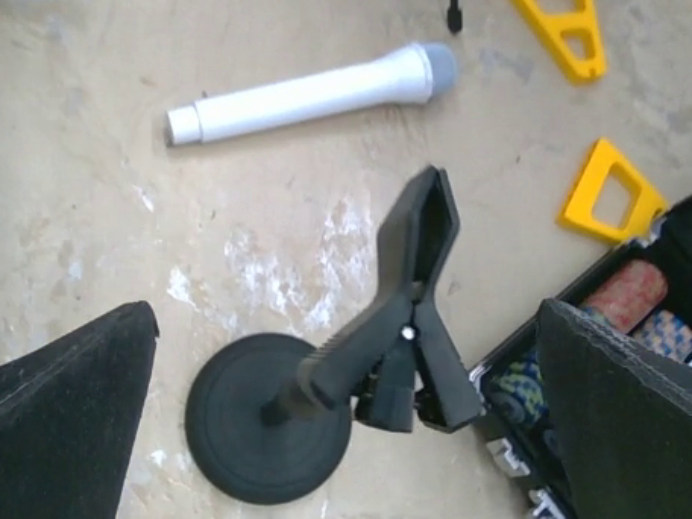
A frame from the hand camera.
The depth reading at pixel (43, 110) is 0.468 m.
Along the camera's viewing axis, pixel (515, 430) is 0.445 m out.
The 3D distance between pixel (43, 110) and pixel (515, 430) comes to 0.399 m.
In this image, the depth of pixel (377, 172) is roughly 0.525 m.
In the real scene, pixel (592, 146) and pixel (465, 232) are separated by 0.164 m, point to point.
